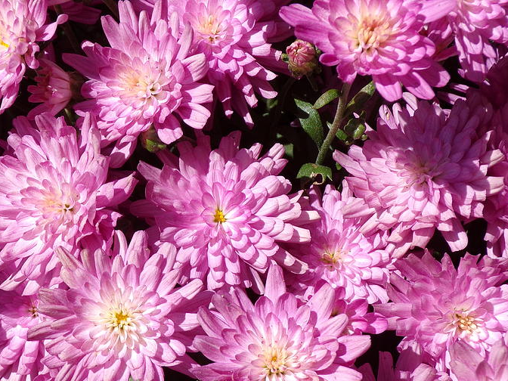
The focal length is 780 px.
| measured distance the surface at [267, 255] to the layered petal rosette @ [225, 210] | 2 cm |
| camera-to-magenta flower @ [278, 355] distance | 24 cm |
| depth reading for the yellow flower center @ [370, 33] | 23 cm |
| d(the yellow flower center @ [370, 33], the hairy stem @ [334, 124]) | 4 cm |
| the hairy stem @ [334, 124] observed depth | 26 cm |
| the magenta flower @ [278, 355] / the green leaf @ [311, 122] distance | 8 cm |
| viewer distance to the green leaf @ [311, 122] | 27 cm |
